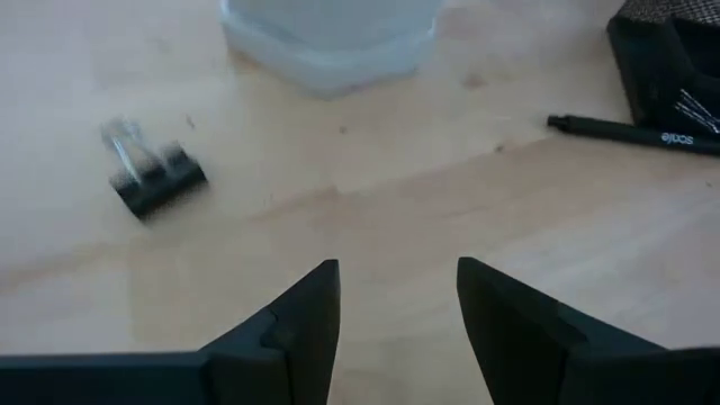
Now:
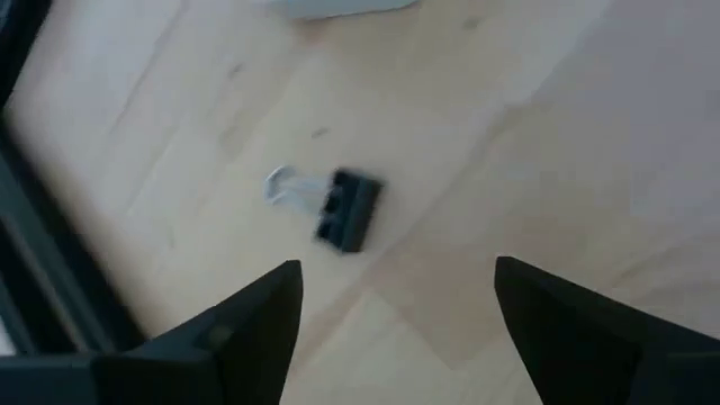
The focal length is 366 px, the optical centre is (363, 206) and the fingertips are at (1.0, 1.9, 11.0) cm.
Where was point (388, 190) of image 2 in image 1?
[209, 191]
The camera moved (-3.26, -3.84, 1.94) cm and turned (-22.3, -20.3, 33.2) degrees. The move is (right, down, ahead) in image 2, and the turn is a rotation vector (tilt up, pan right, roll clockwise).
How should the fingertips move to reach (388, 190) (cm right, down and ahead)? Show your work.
Match in image 1: (209, 191)
Lens distortion: small
Without the rotation = (209, 191) rotated by (22.3, 20.3, -33.2) degrees = (313, 105)
Parallax in y = 105 − 190 = -85 px
Pixels from centre = 105 − 206 = -101 px
Depth = (focal length × move down − pixels from centre × move ahead) ÷ parallax = (366 × (-3.84) − (-101) × 1.94) ÷ (-85) = (-1405.44 − (-195.94)) ÷ (-85) = -1209.5 ÷ (-85) = 14.2 cm
Right of the camera = (x − centre x) × depth ÷ focal length = (388 − 363) × 14.2 ÷ 366 = 1.0 cm
Down from the camera = (y − centre y) × depth ÷ focal length = (190 − 206) × 14.2 ÷ 366 = -0.6 cm
Offset = (right, down, depth) − fingertips = (1.0, -0.6, 14.2) − (1.0, 1.9, 11.0) = (0.0, -2.5, 3.2) cm
Would the fingertips close on that exact spot? no
